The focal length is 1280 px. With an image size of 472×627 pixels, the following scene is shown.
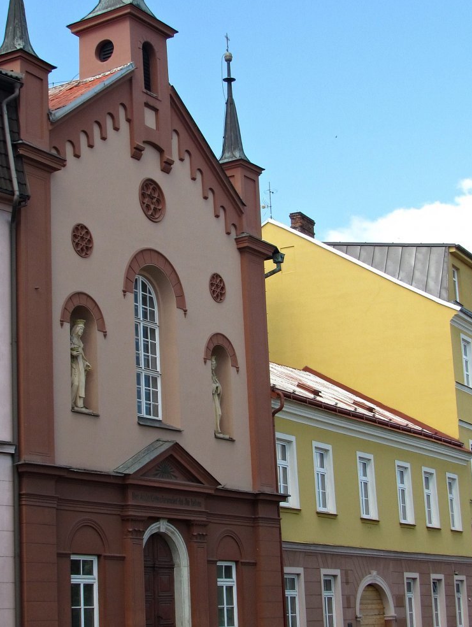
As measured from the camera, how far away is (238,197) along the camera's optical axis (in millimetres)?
30923

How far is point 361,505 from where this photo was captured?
3674 cm

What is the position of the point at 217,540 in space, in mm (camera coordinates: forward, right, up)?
(27935, -405, -4962)

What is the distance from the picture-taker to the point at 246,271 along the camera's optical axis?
3082 centimetres

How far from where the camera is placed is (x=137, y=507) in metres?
25.3

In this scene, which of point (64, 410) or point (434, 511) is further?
point (434, 511)

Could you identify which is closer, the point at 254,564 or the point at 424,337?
the point at 254,564

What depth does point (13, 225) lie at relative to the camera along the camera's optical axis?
23429mm

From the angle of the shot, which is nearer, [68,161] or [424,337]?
[68,161]

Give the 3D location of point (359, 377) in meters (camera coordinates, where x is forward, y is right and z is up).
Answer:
(45.95, 4.43, -2.30)

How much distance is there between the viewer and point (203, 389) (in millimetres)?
28429

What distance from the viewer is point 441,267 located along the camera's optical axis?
4696 cm

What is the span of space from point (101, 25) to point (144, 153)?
11.3 feet

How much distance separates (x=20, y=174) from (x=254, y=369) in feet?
29.3

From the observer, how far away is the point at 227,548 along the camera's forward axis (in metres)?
28.3

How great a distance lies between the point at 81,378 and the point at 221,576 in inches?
246

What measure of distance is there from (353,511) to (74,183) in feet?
49.2

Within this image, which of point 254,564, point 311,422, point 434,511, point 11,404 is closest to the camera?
point 11,404

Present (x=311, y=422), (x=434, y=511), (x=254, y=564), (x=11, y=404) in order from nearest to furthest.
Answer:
1. (x=11, y=404)
2. (x=254, y=564)
3. (x=311, y=422)
4. (x=434, y=511)

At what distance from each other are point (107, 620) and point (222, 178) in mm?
11230

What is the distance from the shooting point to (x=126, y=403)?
1017 inches

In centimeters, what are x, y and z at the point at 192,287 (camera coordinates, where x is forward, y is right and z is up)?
(2867, -99, 59)

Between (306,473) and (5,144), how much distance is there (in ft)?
46.5
